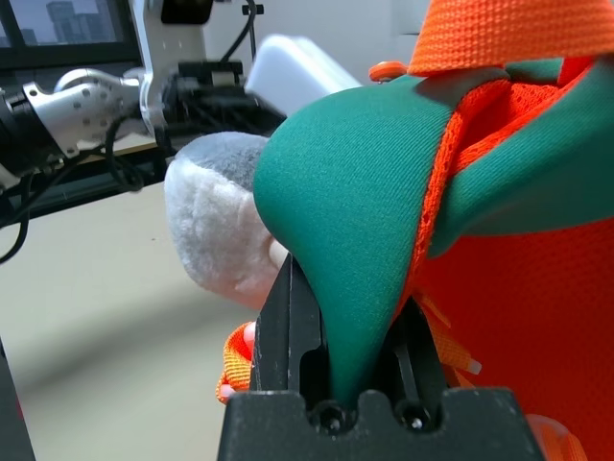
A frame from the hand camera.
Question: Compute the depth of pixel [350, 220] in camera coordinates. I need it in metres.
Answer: It's roughly 0.08 m from the lens.

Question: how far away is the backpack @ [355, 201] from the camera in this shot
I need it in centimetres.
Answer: Maybe 8 cm.

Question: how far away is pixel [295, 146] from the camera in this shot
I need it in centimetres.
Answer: That's 9 cm.

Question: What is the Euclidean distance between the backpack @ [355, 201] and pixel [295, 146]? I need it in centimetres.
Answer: approx 2 cm

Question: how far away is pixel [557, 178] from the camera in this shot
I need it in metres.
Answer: 0.08 m.

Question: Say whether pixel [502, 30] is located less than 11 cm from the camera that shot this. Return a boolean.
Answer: true

